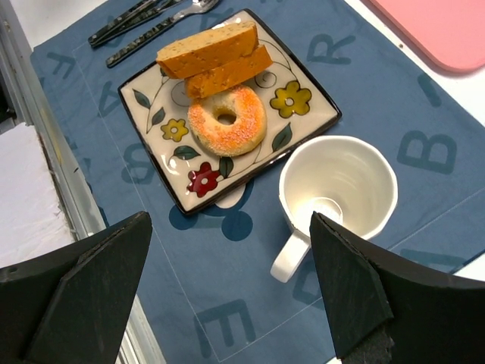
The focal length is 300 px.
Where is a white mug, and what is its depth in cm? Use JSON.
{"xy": [339, 177], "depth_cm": 26.8}
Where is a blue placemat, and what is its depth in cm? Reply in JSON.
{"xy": [216, 307], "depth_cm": 30.6}
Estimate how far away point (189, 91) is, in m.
0.320
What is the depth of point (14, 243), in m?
0.366
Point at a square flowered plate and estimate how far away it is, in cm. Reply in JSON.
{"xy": [198, 177], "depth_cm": 34.2}
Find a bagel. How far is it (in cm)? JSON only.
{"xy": [235, 139], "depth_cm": 31.8}
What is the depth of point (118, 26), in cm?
43.9
